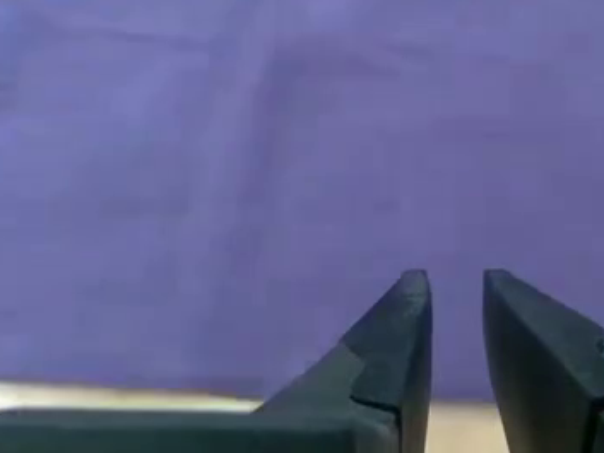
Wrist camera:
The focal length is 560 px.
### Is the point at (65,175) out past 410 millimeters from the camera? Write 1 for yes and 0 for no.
0

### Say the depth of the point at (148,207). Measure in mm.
approx. 182 millimeters

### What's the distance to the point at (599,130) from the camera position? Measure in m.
approx. 0.175 meters

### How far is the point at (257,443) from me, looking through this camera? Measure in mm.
approx. 37 millimeters

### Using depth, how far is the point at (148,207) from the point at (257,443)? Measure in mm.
approx. 153 millimeters

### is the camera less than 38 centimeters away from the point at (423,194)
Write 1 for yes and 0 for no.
1

